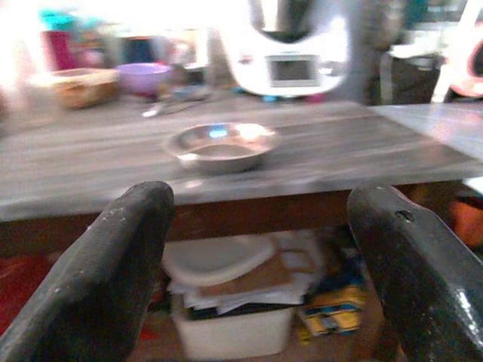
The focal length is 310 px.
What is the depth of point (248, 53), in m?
0.72
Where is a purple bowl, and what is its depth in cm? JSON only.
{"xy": [143, 76], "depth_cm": 75.1}
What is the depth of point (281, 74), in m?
0.71
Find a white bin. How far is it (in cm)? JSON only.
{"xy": [233, 332], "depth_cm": 84.4}
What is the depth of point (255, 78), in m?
0.71
